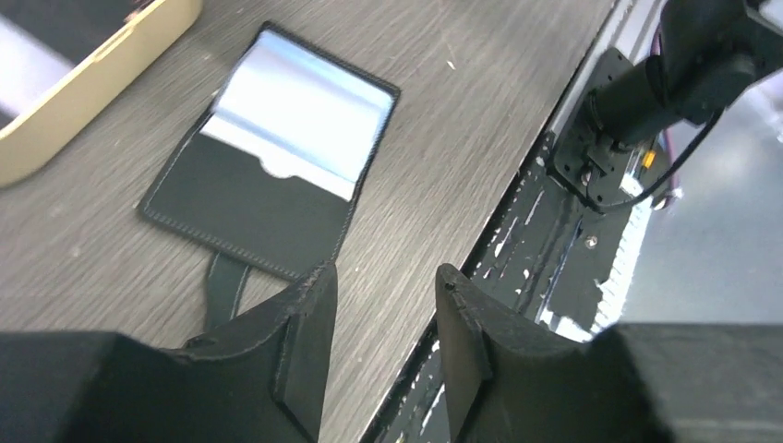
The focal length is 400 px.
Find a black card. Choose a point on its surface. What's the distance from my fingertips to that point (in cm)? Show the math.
Where the fingertips would meet: at (384, 272), depth ≈ 14.9 cm
Black card: at (254, 189), depth ≈ 22.4 cm
Forward = object depth - fingertip depth = 22.4 - 14.9 = 7.5 cm
Right of the fingertips ≈ -7.4 cm
Down from the fingertips ≈ -3.7 cm
Total distance = sqrt(forward^2 + right^2 + down^2) = sqrt(7.5^2 + (-7.4)^2 + (-3.7)^2) = 11.2 cm
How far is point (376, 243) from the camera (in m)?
0.26
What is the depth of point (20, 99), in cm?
18.5
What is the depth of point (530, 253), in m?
0.30
